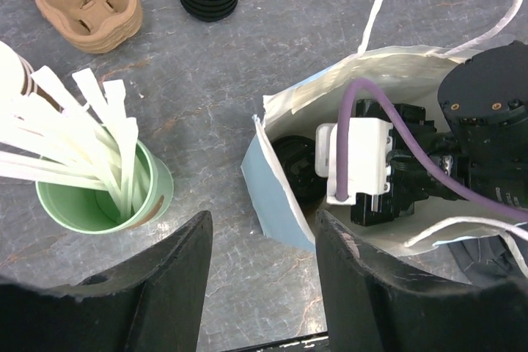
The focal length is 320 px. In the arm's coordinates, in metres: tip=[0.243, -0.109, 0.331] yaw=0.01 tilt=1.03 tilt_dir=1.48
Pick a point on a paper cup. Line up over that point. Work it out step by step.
Paper cup: pixel (81, 208)
Where the gripper would land: (229, 220)
Gap right in the image ≈ -0.171 m
Gap up in the image ≈ 0.013 m
Image right, in the arm's axes = (cos(yaw), sin(yaw)) = (cos(0.01), sin(0.01)) = (1.000, 0.010)
Image up, in the arm's axes = (-sin(yaw), cos(yaw)) = (-0.010, 1.000)
Move = gap right * image right + gap up * image up = -0.171 * (1.000, 0.010) + 0.013 * (-0.010, 1.000) = (-0.171, 0.011) m
New position = tip + move = (0.243, -0.109) + (-0.171, 0.011) = (0.072, -0.098) m
Length of the move = sqrt((-0.171)^2 + 0.011^2) = 0.171 m
Lined up before moving (within 0.02 m)? 0.171 >= 0.02, so no
